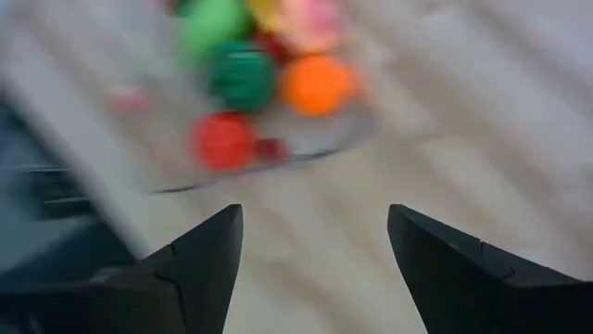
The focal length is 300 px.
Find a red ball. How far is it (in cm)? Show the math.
Pixel: (223, 134)
Endpoints: (191, 142), (255, 142)
Size in the image = 255 - 191 = 64 px
Actual size ~ 5.4 cm
Depth = focal length * actual size / size in the image = 300 * 5.4 / 64 = 25.3 cm
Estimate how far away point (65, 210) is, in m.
0.300
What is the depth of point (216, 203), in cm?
30.5
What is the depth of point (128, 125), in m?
0.322
